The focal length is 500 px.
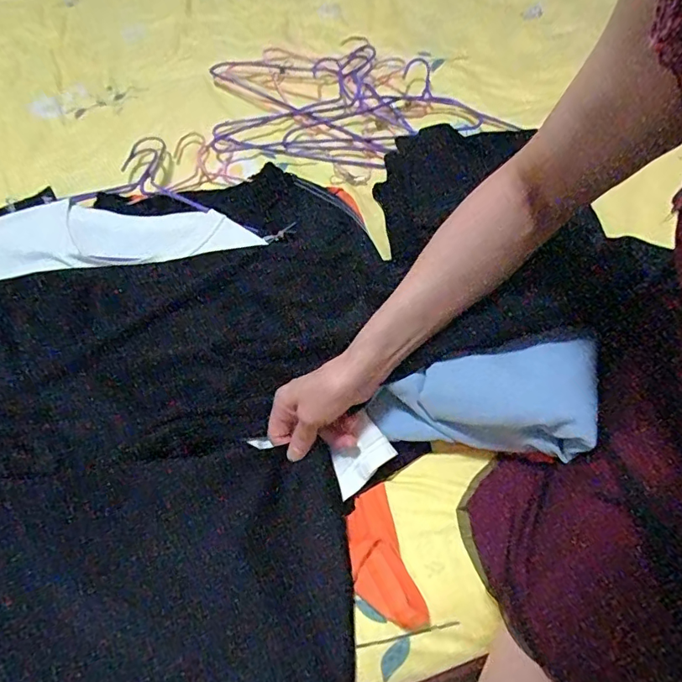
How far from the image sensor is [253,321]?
1.916ft

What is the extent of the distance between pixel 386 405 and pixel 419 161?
38.0 cm

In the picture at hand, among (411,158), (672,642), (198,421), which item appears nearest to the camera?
(672,642)

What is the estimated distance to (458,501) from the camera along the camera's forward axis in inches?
18.21

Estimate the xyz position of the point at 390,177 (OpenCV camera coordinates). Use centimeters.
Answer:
(7.0, -22.7, 69.2)

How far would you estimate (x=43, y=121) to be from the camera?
811 mm

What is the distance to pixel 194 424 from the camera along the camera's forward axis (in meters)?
0.549

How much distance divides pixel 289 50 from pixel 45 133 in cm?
44.2

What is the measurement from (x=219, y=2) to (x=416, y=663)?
119.8 cm

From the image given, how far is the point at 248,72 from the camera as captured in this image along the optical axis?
2.841 ft

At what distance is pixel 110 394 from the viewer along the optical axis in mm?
543

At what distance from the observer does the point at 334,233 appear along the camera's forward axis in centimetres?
62.8

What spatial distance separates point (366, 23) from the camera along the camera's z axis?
0.956 m

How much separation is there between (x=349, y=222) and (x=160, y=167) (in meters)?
0.299

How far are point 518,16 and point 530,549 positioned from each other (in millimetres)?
990

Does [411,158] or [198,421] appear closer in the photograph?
[198,421]

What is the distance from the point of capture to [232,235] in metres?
0.623

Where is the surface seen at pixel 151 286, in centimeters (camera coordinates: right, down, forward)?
(-21.8, -6.2, 57.1)

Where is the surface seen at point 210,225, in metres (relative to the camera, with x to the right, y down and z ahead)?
(-0.164, -0.145, 0.624)

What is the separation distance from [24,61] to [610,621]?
1.205 metres

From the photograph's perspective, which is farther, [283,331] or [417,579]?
[283,331]

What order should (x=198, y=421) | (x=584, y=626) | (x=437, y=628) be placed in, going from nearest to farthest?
(x=584, y=626) → (x=437, y=628) → (x=198, y=421)

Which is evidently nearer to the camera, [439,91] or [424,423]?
[424,423]
